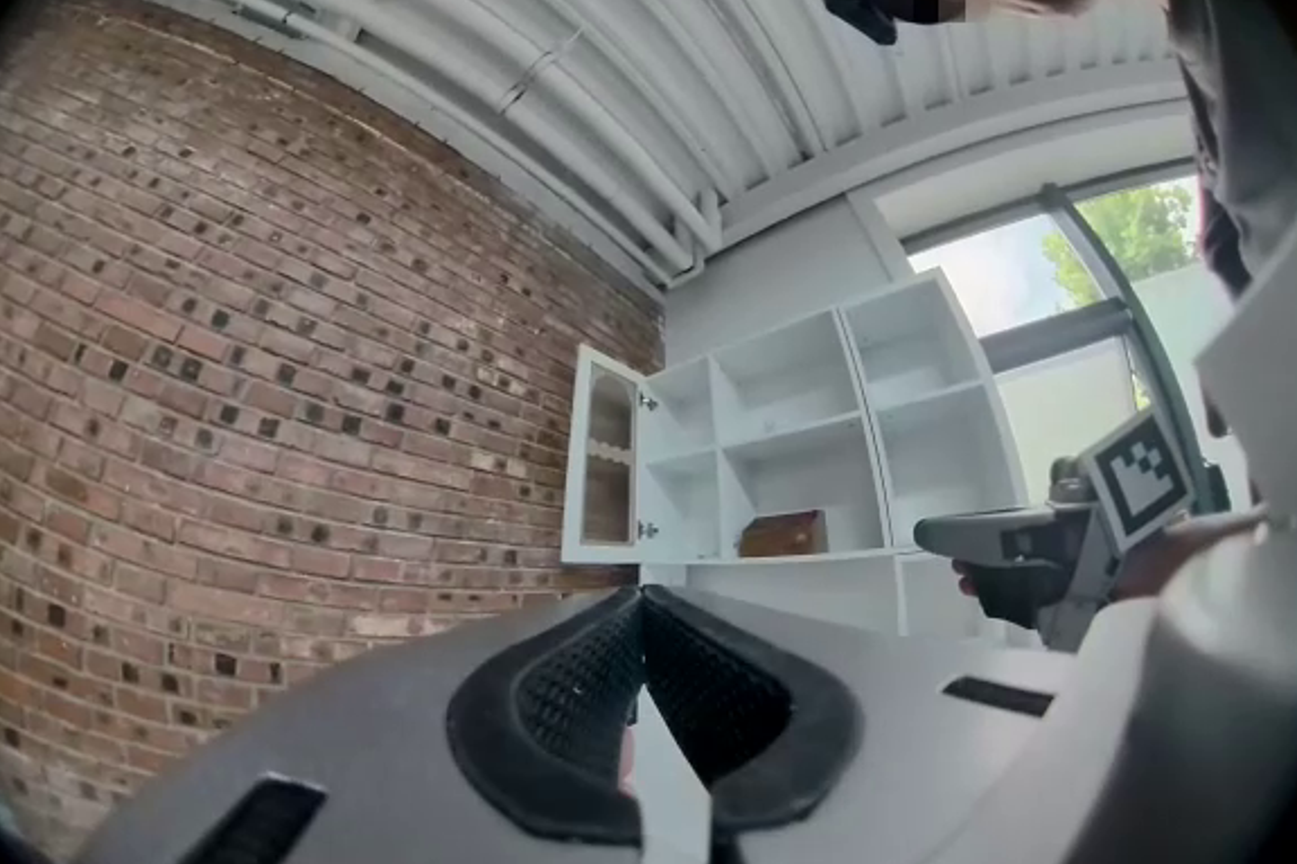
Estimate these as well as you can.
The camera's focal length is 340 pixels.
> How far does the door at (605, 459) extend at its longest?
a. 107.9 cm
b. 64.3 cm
b. 64.3 cm
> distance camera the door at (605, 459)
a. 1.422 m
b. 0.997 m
b. 0.997 m
